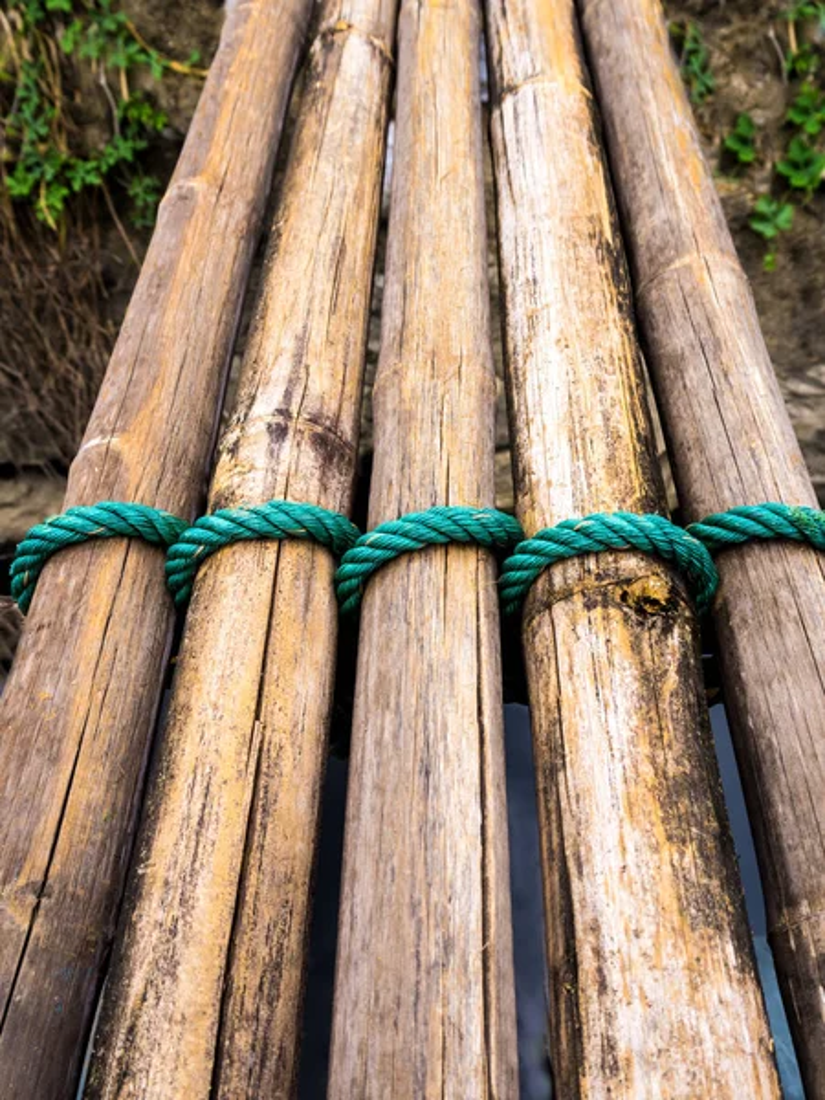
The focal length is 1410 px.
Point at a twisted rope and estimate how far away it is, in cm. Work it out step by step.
Pixel: (607, 539)
Opposite edges: (505, 561), (704, 549)
Apparent size = √((704 - 505)² + (561 - 549)²) = 199 px
Real size ≈ 10.0 cm
Depth = focal length · real size / apparent size = 1410 · 10.0 / 199 = 70.9 cm
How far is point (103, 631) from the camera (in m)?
0.724
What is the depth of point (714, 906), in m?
0.630
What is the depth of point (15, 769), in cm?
68.7
